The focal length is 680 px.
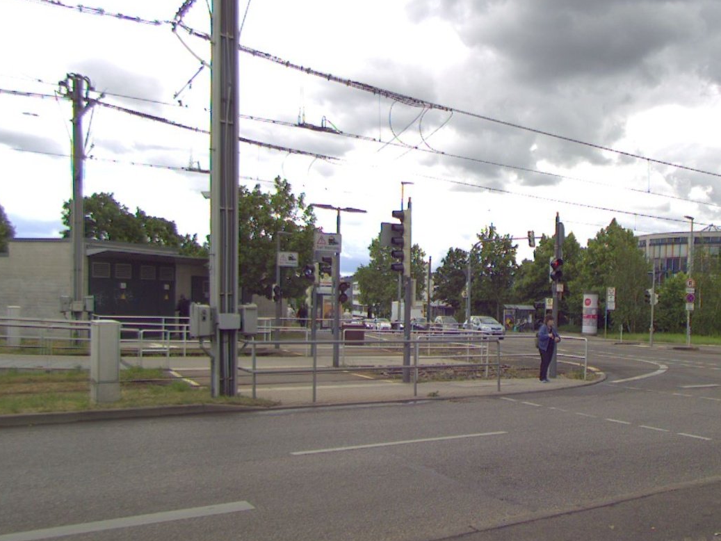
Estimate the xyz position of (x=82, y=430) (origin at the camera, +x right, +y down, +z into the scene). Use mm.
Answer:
(-3279, 1844, 8494)

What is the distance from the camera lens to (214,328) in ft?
37.3

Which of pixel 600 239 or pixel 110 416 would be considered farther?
pixel 600 239

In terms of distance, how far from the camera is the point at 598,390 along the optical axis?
12864 mm

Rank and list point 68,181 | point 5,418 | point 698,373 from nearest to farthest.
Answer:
point 5,418 < point 698,373 < point 68,181

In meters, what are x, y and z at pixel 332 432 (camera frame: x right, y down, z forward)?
(-0.33, 1.91, 8.42)

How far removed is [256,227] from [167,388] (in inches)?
841

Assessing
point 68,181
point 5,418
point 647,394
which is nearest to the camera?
point 5,418

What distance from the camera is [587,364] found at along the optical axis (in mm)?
19967

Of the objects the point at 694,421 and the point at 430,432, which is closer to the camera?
the point at 430,432

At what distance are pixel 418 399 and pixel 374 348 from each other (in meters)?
13.5

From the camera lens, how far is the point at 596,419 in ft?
30.3

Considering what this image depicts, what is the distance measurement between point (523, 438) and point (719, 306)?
51849 millimetres

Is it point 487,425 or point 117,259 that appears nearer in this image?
point 487,425

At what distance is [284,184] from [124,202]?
23751mm

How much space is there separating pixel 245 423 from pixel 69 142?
1738 centimetres

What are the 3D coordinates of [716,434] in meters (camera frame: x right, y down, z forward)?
(4.53, 1.99, 8.15)

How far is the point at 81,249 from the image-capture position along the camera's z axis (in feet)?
92.4

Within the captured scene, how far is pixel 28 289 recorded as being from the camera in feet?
95.5

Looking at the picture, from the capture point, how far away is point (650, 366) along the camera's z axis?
19.2m

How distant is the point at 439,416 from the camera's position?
958 cm

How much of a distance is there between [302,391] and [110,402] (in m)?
3.28

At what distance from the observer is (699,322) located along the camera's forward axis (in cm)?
5263
